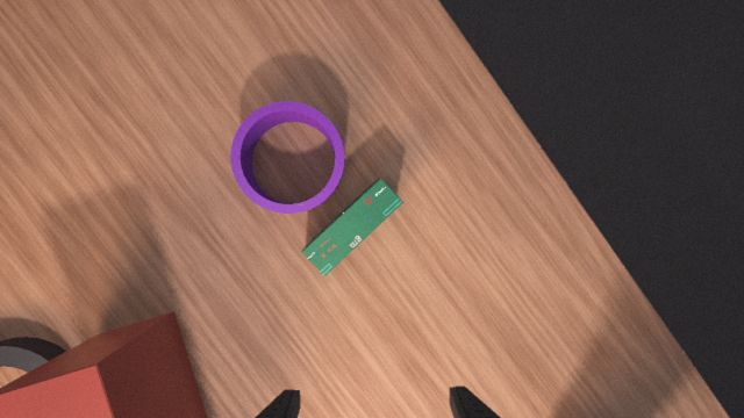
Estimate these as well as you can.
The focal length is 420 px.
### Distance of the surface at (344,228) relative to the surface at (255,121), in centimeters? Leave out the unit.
11.2

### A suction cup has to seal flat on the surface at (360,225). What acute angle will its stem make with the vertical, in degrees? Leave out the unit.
0

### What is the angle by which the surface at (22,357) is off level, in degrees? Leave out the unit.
0

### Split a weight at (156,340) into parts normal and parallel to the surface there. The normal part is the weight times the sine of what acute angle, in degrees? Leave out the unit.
0

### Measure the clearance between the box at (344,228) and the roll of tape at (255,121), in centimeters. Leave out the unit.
1.7

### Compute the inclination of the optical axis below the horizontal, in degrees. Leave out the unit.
85

